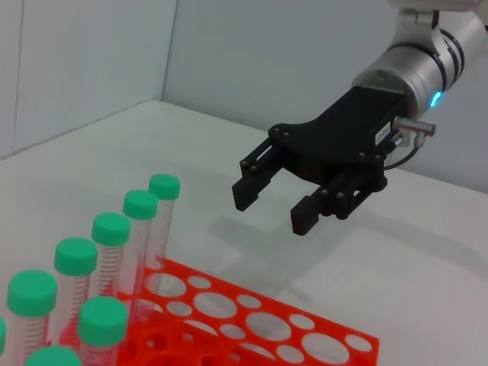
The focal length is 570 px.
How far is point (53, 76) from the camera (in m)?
0.673
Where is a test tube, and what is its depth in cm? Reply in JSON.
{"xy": [103, 315], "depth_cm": 23.8}
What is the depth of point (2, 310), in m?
0.402
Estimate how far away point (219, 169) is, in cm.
72.4
